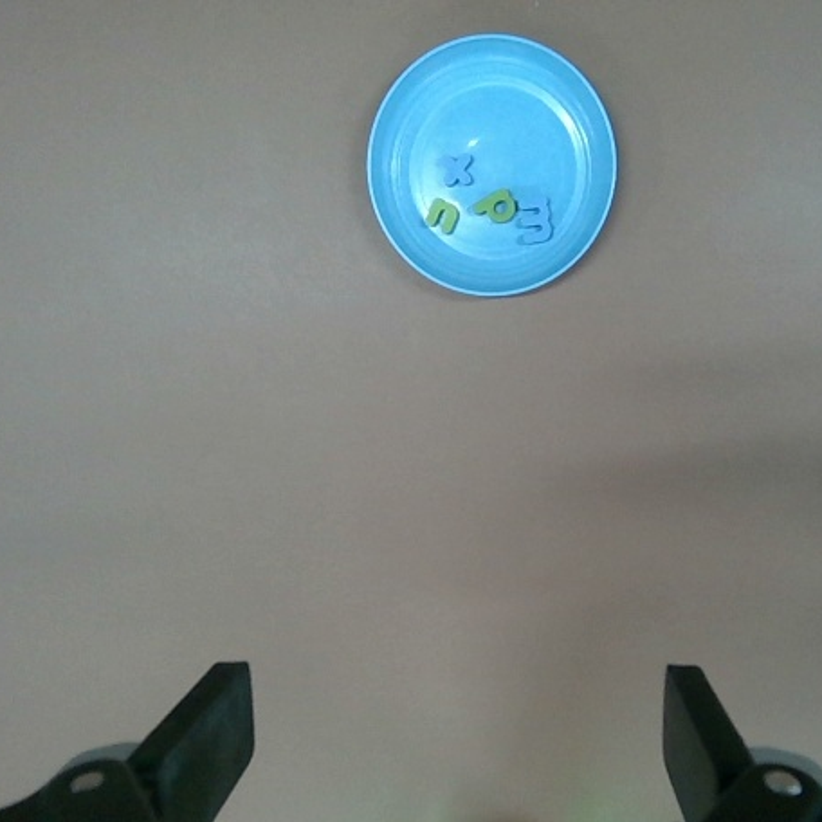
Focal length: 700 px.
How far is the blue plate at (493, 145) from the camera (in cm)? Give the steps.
True span ≈ 19.8 cm
Edge pixels: (368, 164), (615, 164)
Span in pixels = 615 − 368 = 247 px
Depth = focal length × true span / span in pixels = 700 × 19.8 / 247 = 56.1 cm
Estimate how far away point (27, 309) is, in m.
0.603
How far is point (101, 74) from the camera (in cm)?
56.6
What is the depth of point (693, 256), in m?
0.592
